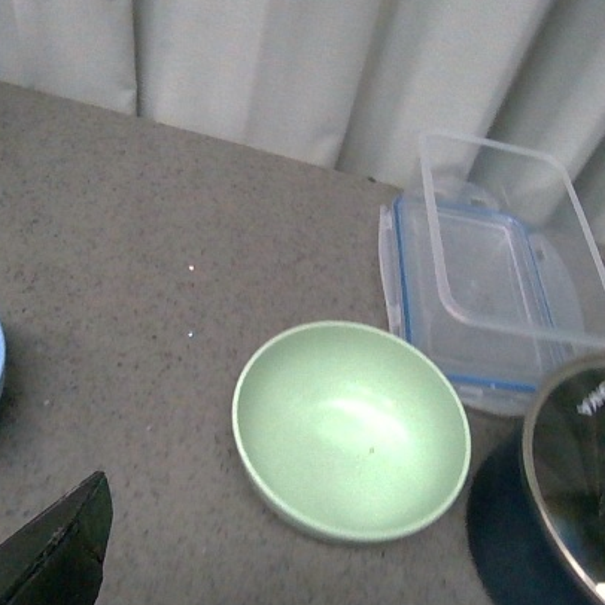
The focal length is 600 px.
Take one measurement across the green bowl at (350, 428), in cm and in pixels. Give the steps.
Physical size: about 12.8 cm
Opposite edges: (234, 432), (468, 432)
Apparent size = 468 - 234 = 234 px
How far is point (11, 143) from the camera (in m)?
0.488
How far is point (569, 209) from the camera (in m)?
0.480
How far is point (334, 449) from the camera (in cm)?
36.6
